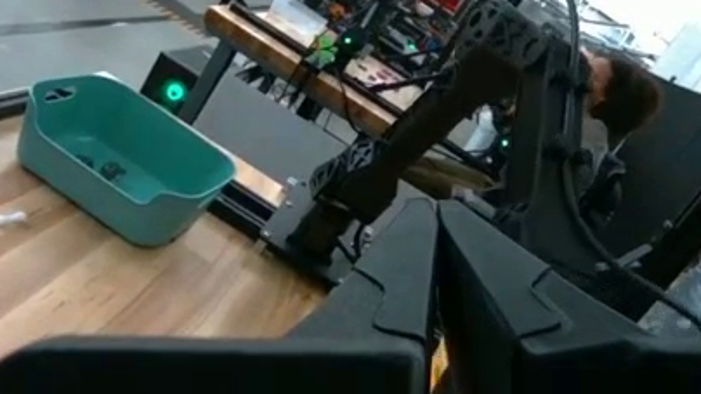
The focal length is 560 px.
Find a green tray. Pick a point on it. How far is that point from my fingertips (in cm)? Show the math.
Where the fingertips would meet: at (440, 229), depth: about 11.0 cm
Green tray: at (110, 150), depth: about 66.8 cm
Ahead = object depth - fingertip depth = 66.8 - 11.0 = 55.8 cm
Right of the fingertips: about -34.3 cm
Down from the fingertips: about 0.3 cm
Distance = sqrt(ahead^2 + right^2 + down^2) = sqrt(55.8^2 + (-34.3)^2 + 0.3^2) = 65.5 cm
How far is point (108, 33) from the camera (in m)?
3.387
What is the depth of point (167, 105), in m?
2.184
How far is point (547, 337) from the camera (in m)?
0.057
